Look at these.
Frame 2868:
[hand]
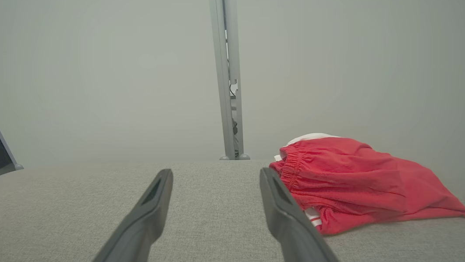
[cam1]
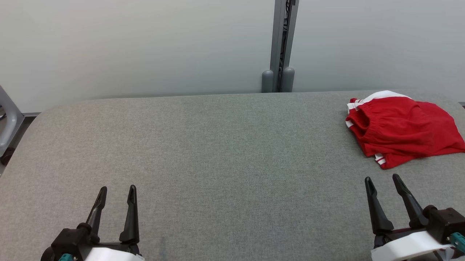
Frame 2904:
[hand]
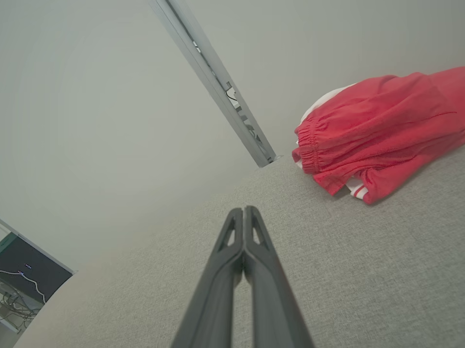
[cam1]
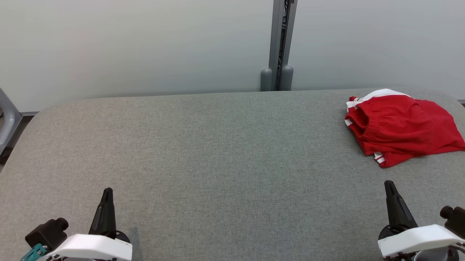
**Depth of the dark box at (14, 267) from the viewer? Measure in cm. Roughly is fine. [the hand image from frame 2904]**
130

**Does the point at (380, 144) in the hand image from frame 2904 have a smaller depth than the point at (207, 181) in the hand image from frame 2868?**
yes

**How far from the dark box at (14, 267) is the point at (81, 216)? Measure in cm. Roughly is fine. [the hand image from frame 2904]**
86

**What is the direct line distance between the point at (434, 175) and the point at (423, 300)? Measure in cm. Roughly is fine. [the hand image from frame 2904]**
12

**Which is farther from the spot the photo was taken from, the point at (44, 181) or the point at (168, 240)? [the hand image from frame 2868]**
point at (44, 181)

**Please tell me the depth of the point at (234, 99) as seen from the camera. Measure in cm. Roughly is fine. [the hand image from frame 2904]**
68

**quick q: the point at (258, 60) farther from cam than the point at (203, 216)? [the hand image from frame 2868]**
yes

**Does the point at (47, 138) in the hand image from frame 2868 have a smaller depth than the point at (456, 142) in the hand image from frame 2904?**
no

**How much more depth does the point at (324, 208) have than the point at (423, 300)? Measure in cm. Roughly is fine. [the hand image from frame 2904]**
11

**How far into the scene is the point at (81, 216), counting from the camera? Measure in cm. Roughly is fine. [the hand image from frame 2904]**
89

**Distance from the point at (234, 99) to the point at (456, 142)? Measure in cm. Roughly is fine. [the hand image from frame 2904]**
54

